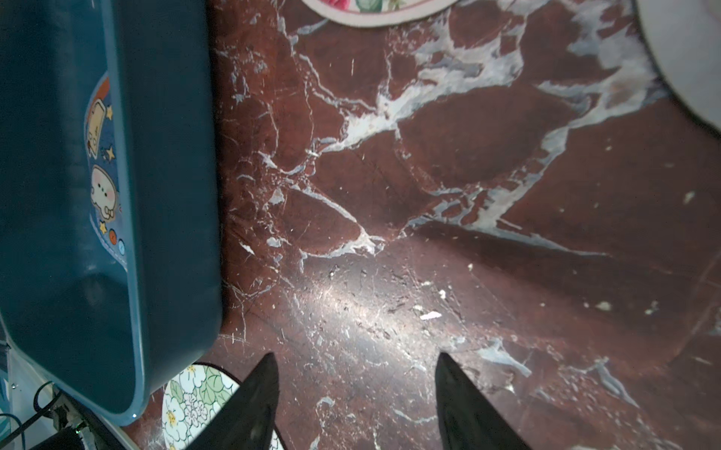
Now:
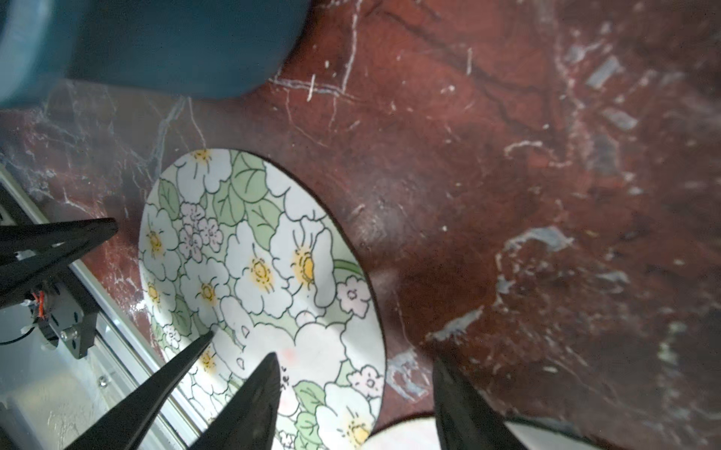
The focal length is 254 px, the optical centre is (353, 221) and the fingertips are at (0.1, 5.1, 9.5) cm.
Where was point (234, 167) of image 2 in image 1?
[206, 375]
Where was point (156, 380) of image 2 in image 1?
out of view
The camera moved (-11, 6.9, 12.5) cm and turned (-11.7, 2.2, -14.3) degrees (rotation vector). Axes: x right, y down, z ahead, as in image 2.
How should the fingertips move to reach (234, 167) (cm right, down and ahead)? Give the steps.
In image 1: (206, 375)
Lens distortion: small, but non-square pixels can throw off triangulation
Depth ≈ 12.3 cm
Right of the camera = (x − centre x) × depth / focal length = (234 − 353) × 12.3 / 254 = -5.8 cm
Down from the camera = (y − centre y) × depth / focal length = (167 − 221) × 12.3 / 254 = -2.6 cm
From the fingertips = (right, down, depth) − fingertips = (-5.8, -2.6, 12.3) − (0.1, 5.1, 9.5) = (-5.9, -7.7, 2.8) cm
Between the fingers? no
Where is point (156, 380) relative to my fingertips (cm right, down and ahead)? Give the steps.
In image 1: out of view, so can't triangulate
Depth ≈ 11.8 cm
Right of the camera ≈ -9.2 cm
Down from the camera ≈ 7.0 cm
From the fingertips = (right, down, depth) − fingertips = (-9.2, 7.0, 11.8) − (0.1, 5.1, 9.5) = (-9.3, 1.9, 2.3) cm
Between the fingers? no
